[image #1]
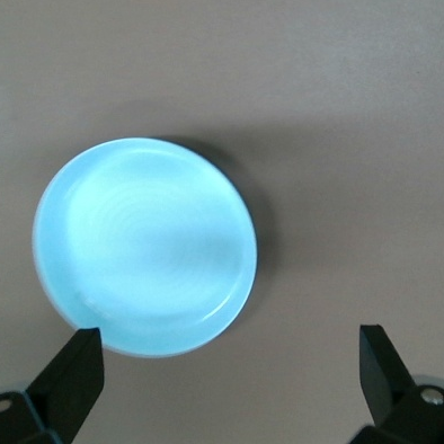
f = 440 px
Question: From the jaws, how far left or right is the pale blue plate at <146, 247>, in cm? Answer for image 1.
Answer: 8.5 centimeters to the left.

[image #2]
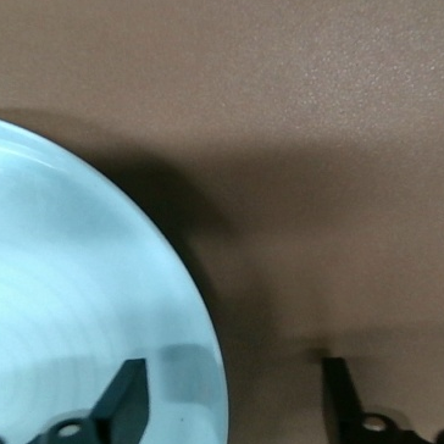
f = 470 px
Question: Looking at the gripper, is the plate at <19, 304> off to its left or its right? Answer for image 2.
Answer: Left.

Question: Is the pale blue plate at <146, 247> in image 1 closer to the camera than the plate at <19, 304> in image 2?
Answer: No.

